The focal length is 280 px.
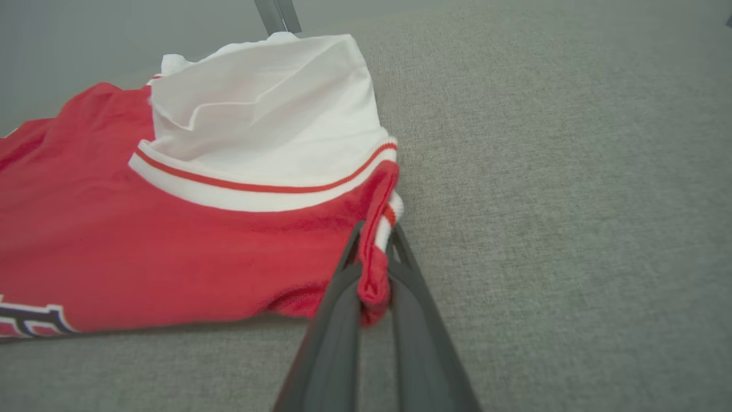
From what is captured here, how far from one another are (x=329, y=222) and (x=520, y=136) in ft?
0.355

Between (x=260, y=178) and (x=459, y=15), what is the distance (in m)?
0.245

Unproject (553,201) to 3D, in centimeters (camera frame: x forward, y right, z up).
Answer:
(12.1, 8.2, 0.2)

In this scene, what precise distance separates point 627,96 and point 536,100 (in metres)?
0.049

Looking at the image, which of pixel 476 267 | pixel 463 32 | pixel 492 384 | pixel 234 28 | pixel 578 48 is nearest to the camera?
pixel 492 384

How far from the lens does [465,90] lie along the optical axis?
176 millimetres

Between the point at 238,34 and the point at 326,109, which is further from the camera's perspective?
the point at 238,34

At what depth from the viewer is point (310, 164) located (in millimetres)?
140

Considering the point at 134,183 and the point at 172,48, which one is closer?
the point at 134,183

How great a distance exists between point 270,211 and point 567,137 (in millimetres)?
151

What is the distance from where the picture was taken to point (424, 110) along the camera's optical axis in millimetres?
171

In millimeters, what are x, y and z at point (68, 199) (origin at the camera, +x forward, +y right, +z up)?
(156, -172, 3)

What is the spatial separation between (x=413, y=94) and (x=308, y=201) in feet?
0.351

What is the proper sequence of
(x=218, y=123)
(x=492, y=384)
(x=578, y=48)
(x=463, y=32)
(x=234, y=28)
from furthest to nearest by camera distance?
(x=234, y=28)
(x=463, y=32)
(x=578, y=48)
(x=218, y=123)
(x=492, y=384)

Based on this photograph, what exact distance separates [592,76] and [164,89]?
244 millimetres

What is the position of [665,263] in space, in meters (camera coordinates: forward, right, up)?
(0.099, 0.110, -0.022)

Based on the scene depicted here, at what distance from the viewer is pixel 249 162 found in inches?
5.89

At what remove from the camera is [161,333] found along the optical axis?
117 mm

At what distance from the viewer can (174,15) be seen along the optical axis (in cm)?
56.3

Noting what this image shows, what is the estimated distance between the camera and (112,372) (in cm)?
11.1

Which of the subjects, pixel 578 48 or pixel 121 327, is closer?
pixel 121 327

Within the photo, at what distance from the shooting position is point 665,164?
12.3 cm

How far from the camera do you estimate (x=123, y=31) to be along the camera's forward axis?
1.902 ft
